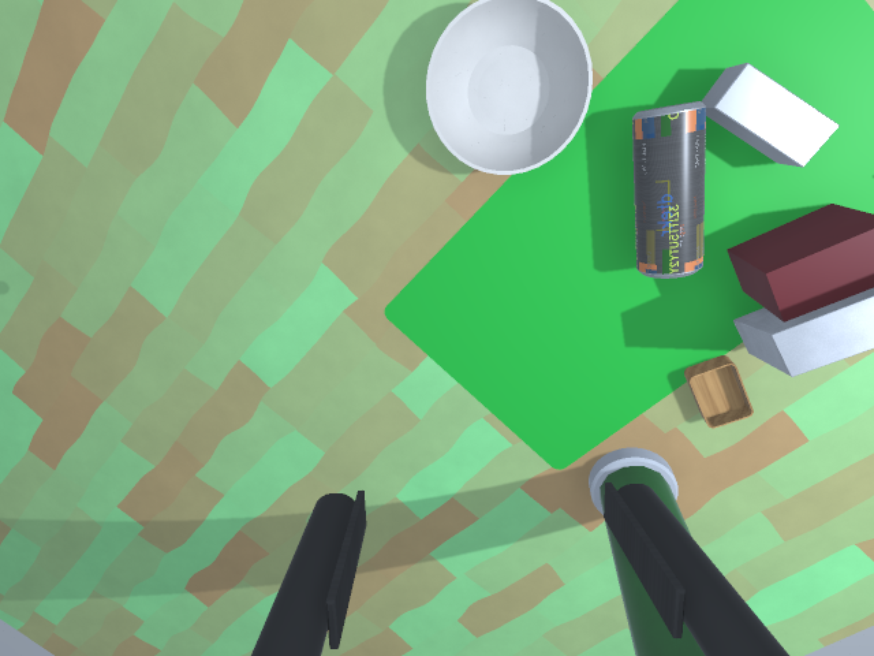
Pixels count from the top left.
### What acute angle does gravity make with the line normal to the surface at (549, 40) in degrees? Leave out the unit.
48

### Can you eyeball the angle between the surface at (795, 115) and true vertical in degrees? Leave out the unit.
90

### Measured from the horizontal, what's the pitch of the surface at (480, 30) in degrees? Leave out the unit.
51

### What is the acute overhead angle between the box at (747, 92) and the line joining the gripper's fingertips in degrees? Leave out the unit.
32

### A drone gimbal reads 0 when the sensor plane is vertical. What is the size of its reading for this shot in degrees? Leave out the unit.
66

